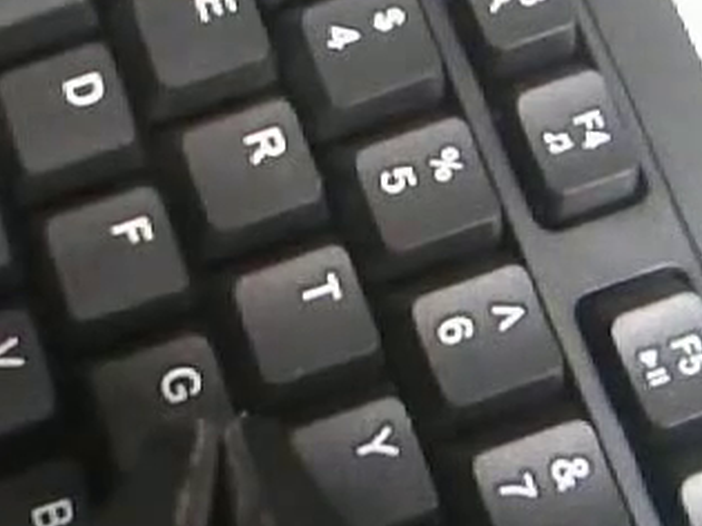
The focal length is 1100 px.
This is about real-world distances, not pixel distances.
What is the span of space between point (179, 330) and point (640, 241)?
56mm

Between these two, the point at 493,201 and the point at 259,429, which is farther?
the point at 493,201

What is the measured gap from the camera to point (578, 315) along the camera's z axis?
0.135 m

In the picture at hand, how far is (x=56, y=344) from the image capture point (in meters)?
0.127

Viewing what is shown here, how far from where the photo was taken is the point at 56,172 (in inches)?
5.08

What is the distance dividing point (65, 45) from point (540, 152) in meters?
0.059

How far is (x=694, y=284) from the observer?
13.7 centimetres

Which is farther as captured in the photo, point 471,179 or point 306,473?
point 471,179

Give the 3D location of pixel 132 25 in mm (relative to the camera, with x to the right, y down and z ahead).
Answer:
(-27, -29, 133)

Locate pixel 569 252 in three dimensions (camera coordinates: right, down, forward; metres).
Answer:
(0.026, -0.001, 0.136)

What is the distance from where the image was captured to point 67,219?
0.419 feet

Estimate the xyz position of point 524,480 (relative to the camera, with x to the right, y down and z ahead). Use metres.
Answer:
(0.019, 0.024, 0.128)

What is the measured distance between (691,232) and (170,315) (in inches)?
2.48

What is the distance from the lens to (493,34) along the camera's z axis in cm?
13.7

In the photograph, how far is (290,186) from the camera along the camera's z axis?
13.1 centimetres

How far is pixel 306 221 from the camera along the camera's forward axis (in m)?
0.132

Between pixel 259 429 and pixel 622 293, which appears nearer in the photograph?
pixel 259 429

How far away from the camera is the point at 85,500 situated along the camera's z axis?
0.123 m

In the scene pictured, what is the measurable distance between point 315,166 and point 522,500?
0.045 metres
